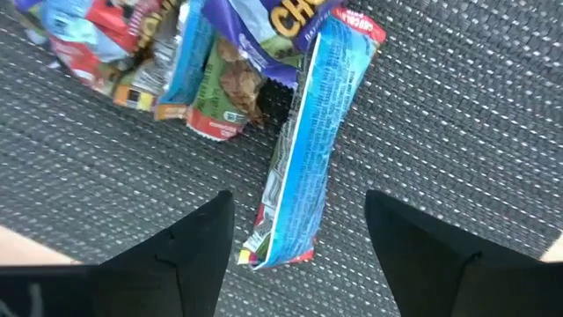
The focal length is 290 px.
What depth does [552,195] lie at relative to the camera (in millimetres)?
139

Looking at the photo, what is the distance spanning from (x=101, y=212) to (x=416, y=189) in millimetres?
175

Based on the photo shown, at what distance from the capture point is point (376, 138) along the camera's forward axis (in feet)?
0.460

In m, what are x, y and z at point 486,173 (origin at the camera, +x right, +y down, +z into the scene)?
(0.102, 0.008, 0.139)

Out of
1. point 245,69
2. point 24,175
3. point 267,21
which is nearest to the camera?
point 267,21

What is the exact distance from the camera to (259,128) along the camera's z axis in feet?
0.474

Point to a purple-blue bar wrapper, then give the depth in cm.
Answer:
(263, 21), 8.7 cm

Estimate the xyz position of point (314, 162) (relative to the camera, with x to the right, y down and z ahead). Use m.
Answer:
(0.014, 0.002, 0.114)

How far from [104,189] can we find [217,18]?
126 mm

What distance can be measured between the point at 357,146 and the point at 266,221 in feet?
0.190

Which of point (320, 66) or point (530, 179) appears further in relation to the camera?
point (530, 179)

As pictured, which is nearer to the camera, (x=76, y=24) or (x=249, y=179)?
(x=76, y=24)

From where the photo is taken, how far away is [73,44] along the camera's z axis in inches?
3.67

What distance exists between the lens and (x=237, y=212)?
0.157 meters

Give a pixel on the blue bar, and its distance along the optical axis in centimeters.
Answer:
[313,132], 10.9 centimeters

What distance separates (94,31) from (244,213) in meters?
0.105

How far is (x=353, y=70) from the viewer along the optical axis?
4.17 inches

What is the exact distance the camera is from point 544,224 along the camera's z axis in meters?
0.143

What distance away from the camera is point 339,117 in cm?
10.8
